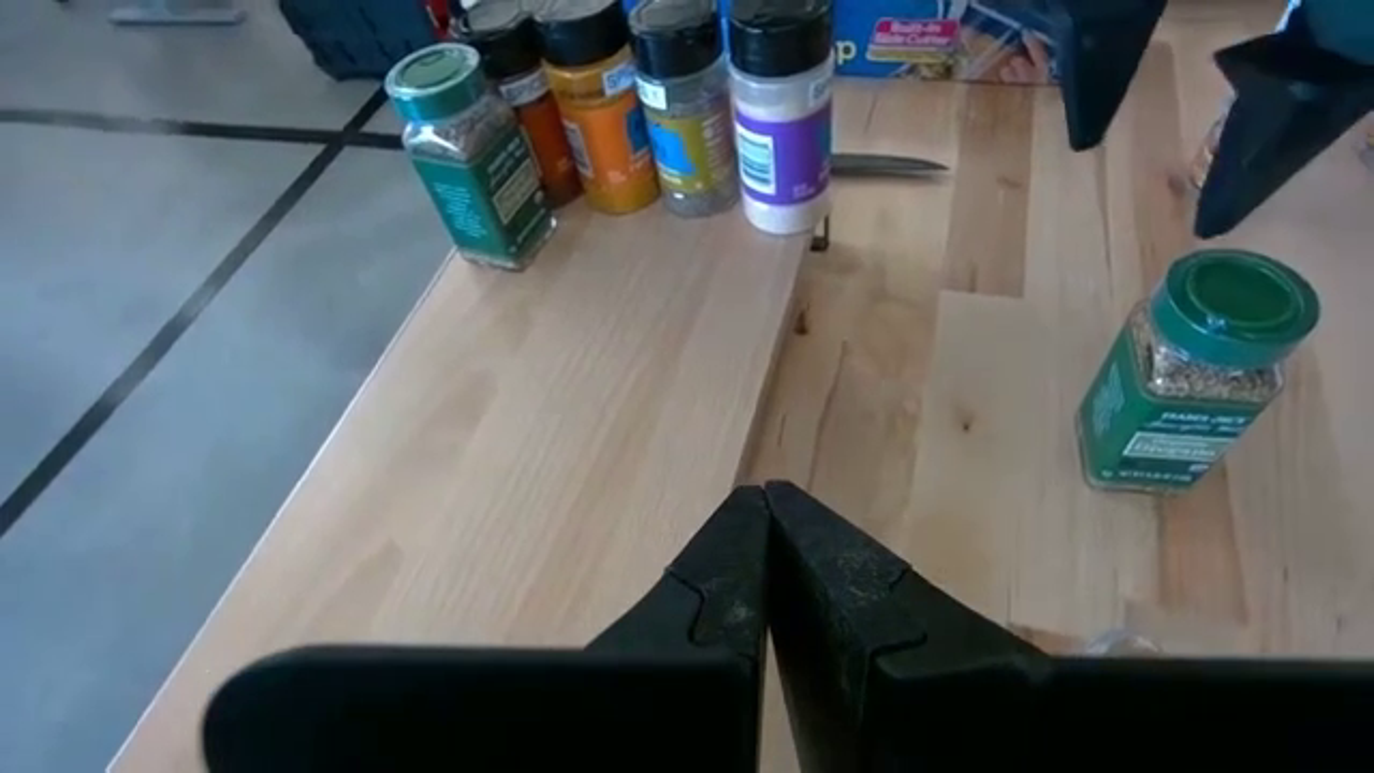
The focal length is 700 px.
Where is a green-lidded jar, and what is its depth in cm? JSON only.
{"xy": [1190, 376], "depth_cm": 24.1}
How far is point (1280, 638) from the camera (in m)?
0.262
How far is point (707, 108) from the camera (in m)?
0.333
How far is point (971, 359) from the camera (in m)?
0.356
